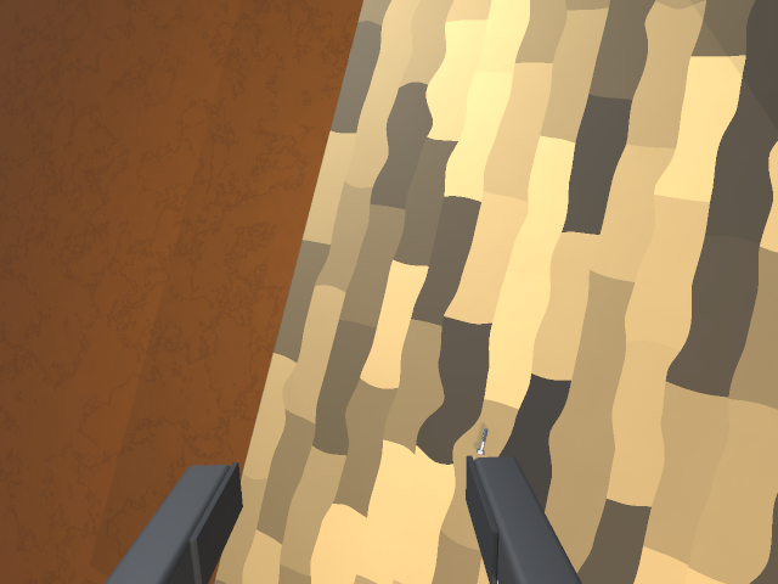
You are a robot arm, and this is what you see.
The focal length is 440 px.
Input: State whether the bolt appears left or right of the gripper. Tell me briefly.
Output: The answer is right.
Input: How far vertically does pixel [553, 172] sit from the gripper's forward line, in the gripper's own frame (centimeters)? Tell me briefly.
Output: Should be 10.9 centimetres up.
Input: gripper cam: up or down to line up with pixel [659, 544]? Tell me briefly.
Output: Looks like down.
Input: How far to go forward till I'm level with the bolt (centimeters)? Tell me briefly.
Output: Still 22.6 centimetres.
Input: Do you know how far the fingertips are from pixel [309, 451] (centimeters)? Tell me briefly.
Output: The gap is 32.9 centimetres.
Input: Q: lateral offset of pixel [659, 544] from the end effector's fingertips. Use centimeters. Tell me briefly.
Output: 22.0 centimetres right or so.
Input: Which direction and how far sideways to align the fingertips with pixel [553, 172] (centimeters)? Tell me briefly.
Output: My estimate is 16.3 centimetres right.
